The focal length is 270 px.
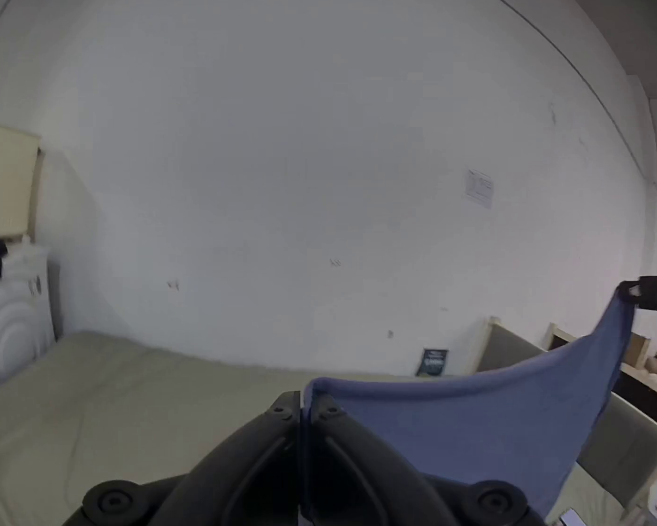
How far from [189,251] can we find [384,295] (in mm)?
843

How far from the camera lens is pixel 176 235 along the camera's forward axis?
92.9cm

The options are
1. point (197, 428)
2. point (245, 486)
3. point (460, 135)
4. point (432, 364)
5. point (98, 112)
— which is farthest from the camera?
point (432, 364)

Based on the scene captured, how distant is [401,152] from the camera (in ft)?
3.546

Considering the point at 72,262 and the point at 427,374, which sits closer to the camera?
the point at 72,262

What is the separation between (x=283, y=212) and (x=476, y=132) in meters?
1.069

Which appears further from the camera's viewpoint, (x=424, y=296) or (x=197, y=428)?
(x=424, y=296)

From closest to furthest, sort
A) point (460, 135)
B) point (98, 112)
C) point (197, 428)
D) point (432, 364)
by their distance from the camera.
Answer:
point (197, 428) < point (98, 112) < point (460, 135) < point (432, 364)

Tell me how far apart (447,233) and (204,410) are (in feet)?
4.028

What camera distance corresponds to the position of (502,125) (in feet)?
3.880

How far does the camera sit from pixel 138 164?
2.765ft

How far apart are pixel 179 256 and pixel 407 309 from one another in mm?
1023

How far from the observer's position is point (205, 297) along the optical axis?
3.249 ft

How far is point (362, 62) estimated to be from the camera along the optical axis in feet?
3.195

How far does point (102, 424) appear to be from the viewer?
43.8 cm

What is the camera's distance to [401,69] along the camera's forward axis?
1016 mm

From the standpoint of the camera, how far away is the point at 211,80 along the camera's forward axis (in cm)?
85.2

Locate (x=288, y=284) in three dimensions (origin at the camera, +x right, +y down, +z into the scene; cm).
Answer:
(-15.9, 8.6, 106.1)

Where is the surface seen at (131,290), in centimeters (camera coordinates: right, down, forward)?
(-82.4, 10.5, 91.2)

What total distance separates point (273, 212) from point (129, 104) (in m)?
0.809

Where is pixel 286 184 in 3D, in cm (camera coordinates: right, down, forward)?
(-16.1, -30.7, 99.7)

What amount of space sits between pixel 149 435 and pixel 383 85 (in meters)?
1.525
